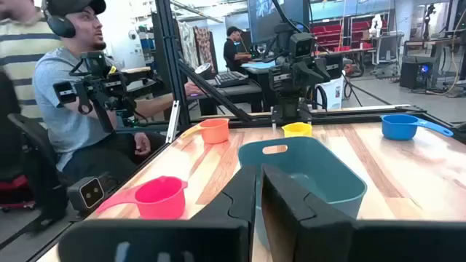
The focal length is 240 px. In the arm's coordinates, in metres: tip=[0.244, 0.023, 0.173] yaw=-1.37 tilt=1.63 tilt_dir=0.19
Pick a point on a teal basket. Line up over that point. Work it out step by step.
Teal basket: pixel (309, 163)
Where the gripper would land: below the picture
Error right in the picture ≈ 0.109 m
Error up in the picture ≈ 0.303 m
Picture right, in the arm's axes = (cos(yaw), sin(yaw)) = (cos(-1.37), sin(-1.37)) = (0.199, -0.980)
Picture up, in the arm's axes = (-sin(yaw), cos(yaw)) = (0.980, 0.199)
Move = error right × picture right + error up × picture up = 0.109 × (0.199, -0.980) + 0.303 × (0.980, 0.199) = (0.319, -0.047) m
New position = tip + move = (0.244, 0.023) + (0.319, -0.047) = (0.563, -0.024) m
Distance to move = √(0.319² + (-0.047)²) = 0.322 m
Already lined up (within 0.02 m)? 0.322 ≥ 0.02, so no
